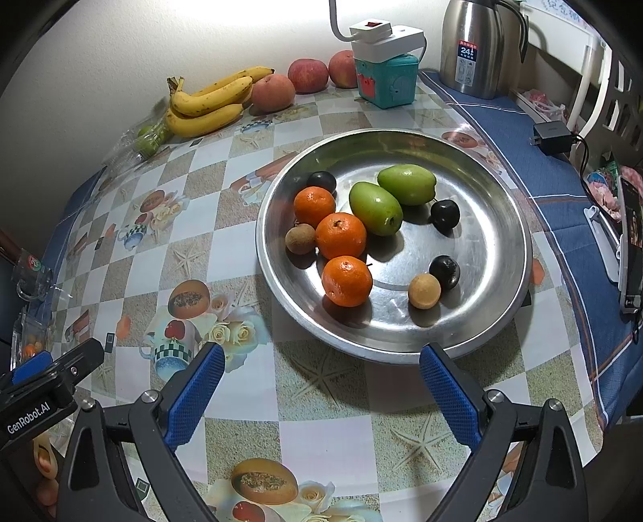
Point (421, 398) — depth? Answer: Somewhere near 14.9cm.
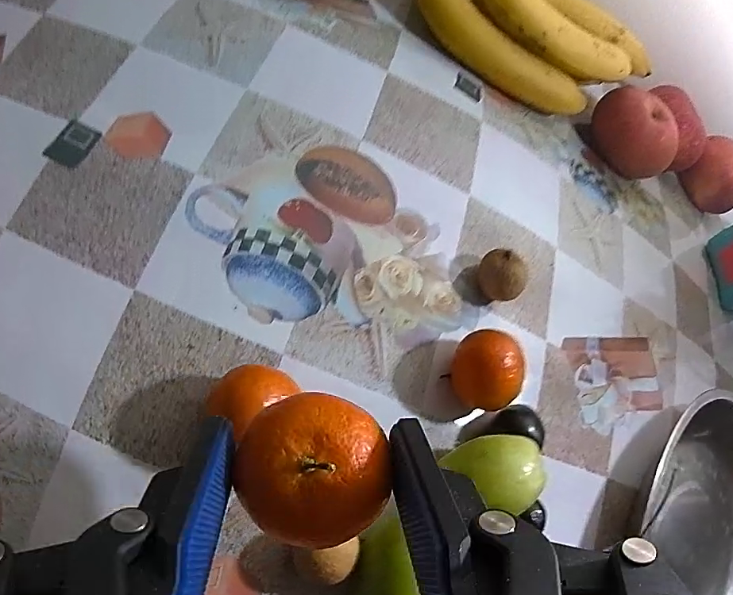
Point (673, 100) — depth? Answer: Somewhere near 35.2cm.
